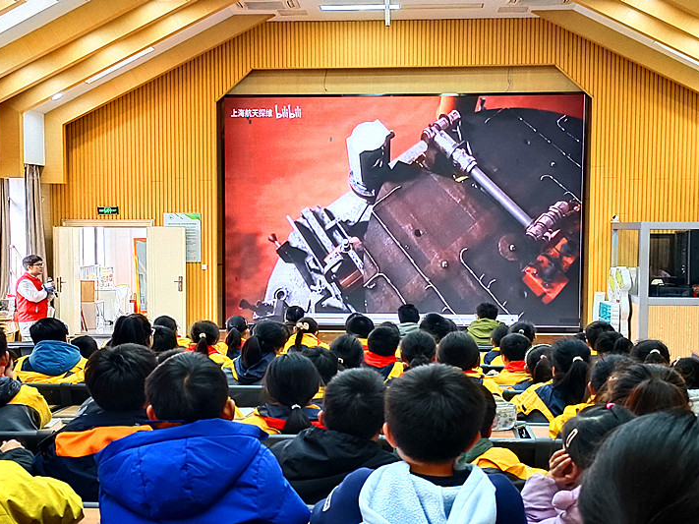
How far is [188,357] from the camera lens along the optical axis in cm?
237

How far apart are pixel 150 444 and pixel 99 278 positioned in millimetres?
10268

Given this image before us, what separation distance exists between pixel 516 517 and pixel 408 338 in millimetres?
3574

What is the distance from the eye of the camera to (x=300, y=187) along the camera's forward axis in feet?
37.6

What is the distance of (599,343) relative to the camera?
5628 mm

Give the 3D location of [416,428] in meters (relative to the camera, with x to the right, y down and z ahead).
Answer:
(0.15, 0.38, 1.76)

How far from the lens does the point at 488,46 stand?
438 inches

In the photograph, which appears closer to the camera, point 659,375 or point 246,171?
point 659,375

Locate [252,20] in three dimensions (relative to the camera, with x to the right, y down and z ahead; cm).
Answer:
(-139, -345, 1099)

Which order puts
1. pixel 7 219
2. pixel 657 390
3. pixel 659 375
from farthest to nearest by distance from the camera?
pixel 7 219 → pixel 659 375 → pixel 657 390

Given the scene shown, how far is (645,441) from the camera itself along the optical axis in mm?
872

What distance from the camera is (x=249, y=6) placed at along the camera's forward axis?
412 inches

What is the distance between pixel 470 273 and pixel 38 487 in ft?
31.3

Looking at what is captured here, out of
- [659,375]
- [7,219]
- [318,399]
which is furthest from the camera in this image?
[7,219]

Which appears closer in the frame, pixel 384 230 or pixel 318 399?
pixel 318 399

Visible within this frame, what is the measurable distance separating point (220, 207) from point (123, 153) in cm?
166

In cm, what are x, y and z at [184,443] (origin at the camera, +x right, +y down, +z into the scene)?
(-41, 46, 194)

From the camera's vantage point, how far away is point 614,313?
9.92 m

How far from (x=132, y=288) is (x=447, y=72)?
5.85 m

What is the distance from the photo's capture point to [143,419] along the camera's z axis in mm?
2718

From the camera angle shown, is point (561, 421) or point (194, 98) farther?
point (194, 98)

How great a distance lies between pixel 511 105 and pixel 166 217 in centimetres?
537

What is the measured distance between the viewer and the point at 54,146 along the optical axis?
1132cm
